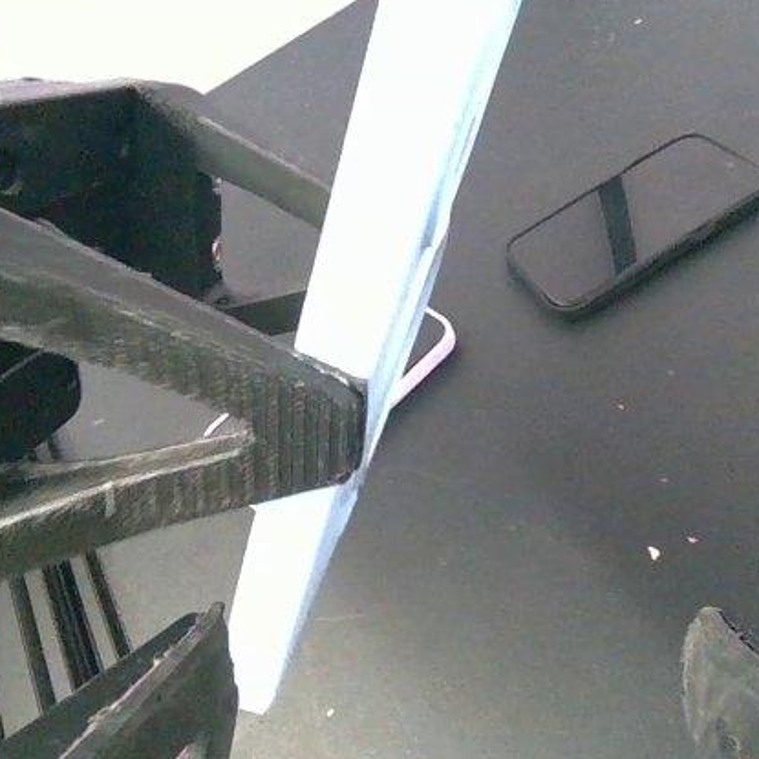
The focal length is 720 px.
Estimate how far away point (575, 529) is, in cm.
33.8
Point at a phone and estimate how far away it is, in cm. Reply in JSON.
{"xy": [688, 191], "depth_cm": 42.0}
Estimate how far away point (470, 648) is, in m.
0.320
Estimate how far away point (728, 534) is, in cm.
31.6
